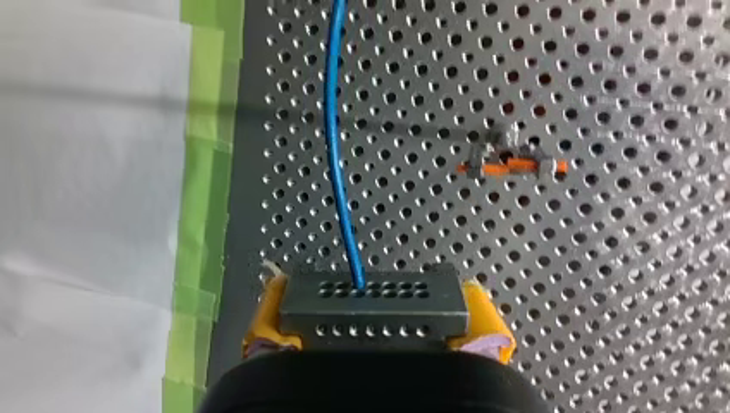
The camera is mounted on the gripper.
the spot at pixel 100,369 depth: 484 millimeters
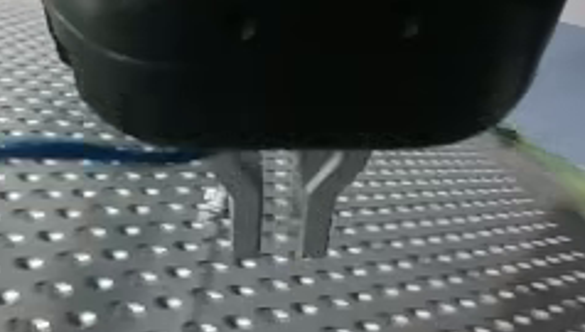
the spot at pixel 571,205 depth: 473 millimeters
